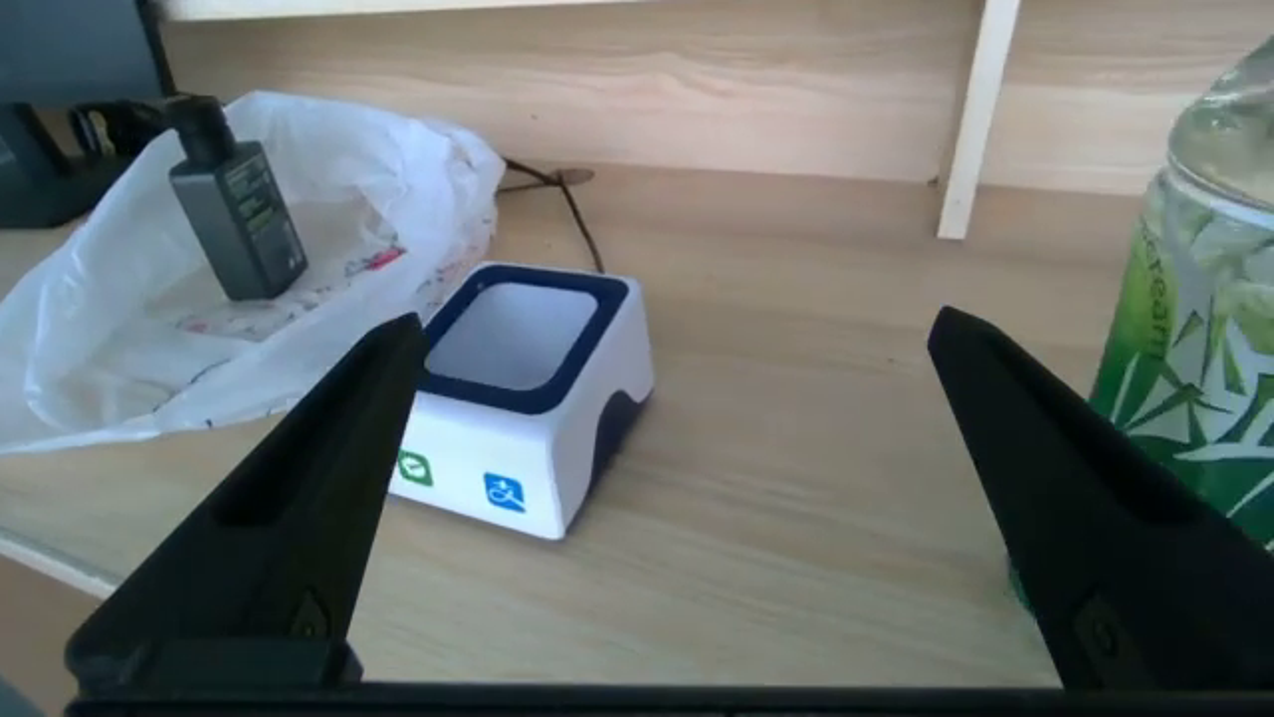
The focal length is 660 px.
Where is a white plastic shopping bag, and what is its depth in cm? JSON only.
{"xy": [120, 317], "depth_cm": 42.8}
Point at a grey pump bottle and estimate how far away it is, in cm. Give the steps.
Pixel: (235, 200)
Opposite edges: (185, 213), (273, 176)
Size in pixels = sqrt((273 - 185)**2 + (213 - 176)**2) = 95 px
Actual size ~ 6.2 cm
Distance from the camera = focal length * actual size / size in pixels = 660 * 6.2 / 95 = 43.1 cm
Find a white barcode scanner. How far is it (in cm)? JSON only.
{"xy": [522, 405], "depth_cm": 26.7}
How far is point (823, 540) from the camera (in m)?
0.272
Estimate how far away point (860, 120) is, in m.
0.543
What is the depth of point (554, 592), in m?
0.263
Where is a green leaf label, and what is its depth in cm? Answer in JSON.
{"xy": [1195, 341], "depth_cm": 14.9}
